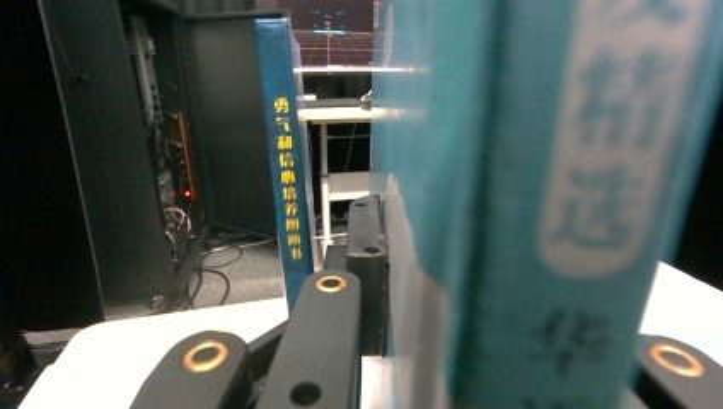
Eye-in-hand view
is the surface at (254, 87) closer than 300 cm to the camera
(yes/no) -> yes
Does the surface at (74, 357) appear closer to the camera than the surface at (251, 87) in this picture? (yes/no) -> yes
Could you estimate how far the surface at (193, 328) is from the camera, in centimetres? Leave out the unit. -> 44.6
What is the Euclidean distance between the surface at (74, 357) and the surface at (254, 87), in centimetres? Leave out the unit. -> 129.4
